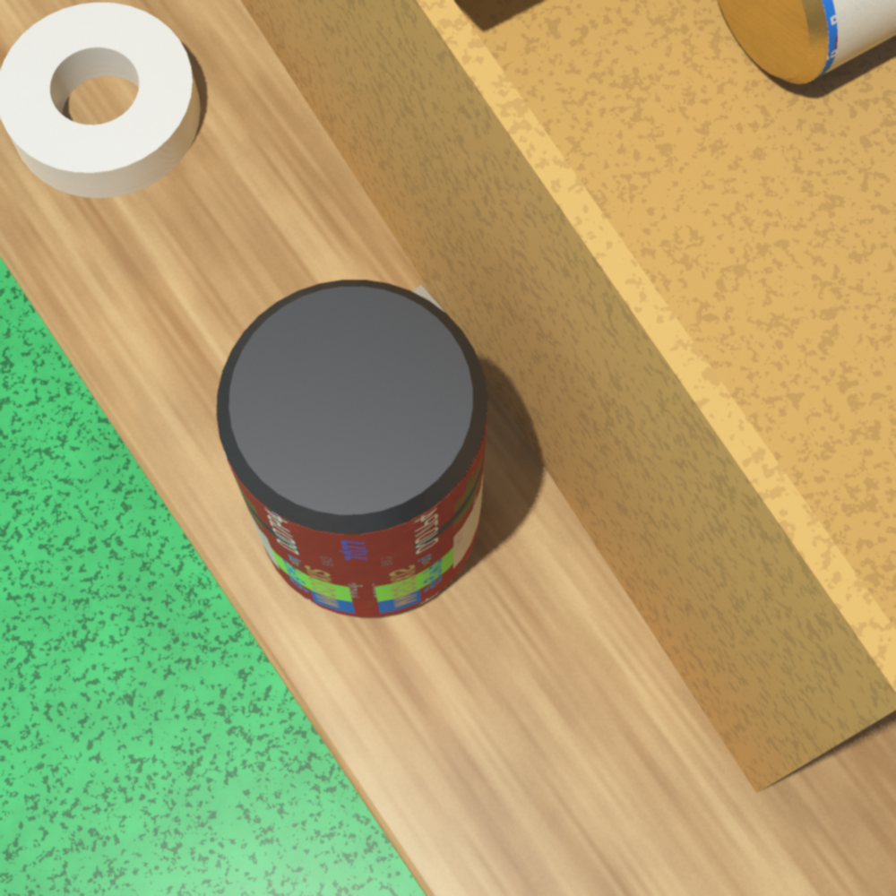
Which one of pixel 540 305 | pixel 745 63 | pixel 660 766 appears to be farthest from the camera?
pixel 745 63

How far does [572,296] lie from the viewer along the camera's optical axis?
401mm

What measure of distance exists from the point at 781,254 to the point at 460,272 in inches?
5.05

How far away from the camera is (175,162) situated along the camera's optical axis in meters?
0.566

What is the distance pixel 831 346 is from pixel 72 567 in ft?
2.938

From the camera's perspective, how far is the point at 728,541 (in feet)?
1.274

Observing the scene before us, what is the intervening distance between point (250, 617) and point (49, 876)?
804 millimetres

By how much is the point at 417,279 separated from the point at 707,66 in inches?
5.37

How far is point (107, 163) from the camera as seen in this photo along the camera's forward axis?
1.796ft

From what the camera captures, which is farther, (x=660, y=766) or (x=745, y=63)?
(x=745, y=63)

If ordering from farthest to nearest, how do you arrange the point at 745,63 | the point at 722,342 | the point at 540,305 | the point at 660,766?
1. the point at 745,63
2. the point at 722,342
3. the point at 660,766
4. the point at 540,305

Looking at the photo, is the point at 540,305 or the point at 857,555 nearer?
the point at 540,305

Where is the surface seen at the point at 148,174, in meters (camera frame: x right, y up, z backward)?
(-0.107, 0.098, -0.559)

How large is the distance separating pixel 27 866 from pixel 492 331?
2.906 ft

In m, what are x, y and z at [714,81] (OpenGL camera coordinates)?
(0.098, 0.135, -0.576)

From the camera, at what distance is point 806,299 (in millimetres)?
548

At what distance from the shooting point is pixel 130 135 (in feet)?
1.808

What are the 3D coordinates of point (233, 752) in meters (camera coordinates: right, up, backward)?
(-0.173, -0.245, -1.257)

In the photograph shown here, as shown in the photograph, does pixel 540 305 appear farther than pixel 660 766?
No

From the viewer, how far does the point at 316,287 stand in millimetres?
435

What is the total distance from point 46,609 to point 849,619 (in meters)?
1.046

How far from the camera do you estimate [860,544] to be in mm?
520

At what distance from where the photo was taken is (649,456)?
1.355 feet
